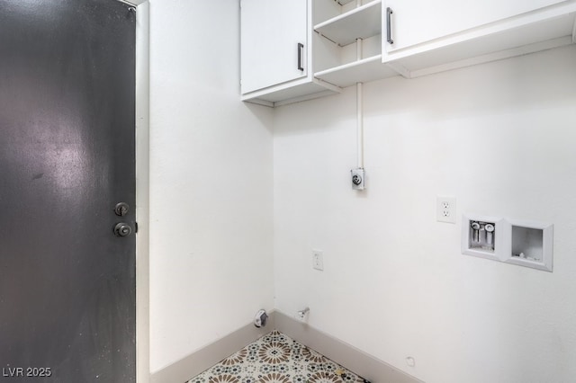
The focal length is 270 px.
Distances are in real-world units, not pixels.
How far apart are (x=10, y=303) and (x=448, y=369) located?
6.14ft

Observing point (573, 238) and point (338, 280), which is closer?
point (573, 238)

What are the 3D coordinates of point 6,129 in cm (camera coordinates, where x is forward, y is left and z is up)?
(99, 104, 23)

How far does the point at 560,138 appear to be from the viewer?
998mm

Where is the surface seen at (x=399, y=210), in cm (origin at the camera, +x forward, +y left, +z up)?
(140, -58, -10)

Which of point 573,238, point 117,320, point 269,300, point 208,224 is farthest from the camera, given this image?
point 269,300

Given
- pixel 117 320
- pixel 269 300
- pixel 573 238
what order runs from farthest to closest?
1. pixel 269 300
2. pixel 117 320
3. pixel 573 238

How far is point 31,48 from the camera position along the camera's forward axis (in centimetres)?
103

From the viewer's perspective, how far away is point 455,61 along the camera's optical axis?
1187 mm

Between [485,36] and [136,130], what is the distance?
4.91 feet

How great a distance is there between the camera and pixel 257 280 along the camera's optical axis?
6.22ft

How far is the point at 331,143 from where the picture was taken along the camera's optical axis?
1.65 meters

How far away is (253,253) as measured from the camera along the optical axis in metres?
1.86

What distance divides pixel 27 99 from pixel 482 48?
1783mm

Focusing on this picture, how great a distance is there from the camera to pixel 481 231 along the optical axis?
1179mm

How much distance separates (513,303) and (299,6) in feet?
5.60

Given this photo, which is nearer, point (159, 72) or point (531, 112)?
point (531, 112)

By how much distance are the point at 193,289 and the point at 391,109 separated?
1.49 m

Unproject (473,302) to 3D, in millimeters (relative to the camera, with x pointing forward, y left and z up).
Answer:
(1191, -827, -494)

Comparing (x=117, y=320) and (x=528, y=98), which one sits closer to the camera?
(x=528, y=98)

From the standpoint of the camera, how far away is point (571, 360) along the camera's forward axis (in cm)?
99

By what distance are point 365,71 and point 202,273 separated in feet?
4.69

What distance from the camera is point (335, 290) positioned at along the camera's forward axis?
167 centimetres
